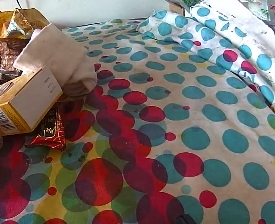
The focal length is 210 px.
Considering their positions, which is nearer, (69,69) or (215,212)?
(215,212)

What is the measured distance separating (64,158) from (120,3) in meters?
0.40

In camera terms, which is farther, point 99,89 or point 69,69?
point 99,89

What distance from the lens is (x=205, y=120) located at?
0.606ft

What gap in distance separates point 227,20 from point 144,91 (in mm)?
207

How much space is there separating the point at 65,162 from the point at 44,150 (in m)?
0.03

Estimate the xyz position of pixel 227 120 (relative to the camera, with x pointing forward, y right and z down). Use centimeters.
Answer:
(18.4, 8.3, 0.4)

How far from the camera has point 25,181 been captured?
13.5 cm

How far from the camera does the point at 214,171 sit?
143mm

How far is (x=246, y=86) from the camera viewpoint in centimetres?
22.9

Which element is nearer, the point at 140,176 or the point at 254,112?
the point at 140,176

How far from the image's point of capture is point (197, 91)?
219 mm

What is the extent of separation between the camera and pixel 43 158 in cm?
15.2

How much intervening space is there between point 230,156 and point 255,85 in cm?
12.7

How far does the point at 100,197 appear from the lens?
0.13 metres

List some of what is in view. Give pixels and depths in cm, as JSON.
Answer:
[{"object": "dotted tablecloth", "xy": [205, 141], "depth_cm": 16.6}]

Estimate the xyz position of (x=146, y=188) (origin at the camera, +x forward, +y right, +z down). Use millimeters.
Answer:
(131, 7, 49)

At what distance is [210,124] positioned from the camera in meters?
0.18
